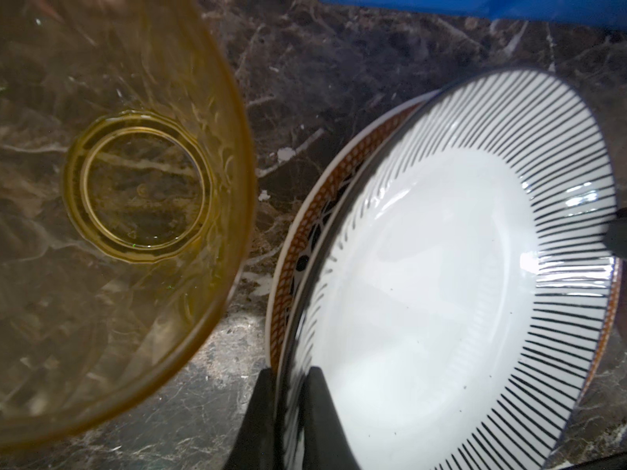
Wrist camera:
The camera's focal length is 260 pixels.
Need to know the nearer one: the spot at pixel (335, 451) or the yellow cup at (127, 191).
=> The spot at pixel (335, 451)
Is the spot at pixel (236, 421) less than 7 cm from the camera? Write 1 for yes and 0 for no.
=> 0
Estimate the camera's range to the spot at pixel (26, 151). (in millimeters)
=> 101 mm
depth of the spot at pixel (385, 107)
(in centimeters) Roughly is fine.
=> 15 cm
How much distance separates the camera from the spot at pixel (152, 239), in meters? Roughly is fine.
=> 0.12 m
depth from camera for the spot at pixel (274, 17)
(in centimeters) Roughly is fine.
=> 13 cm
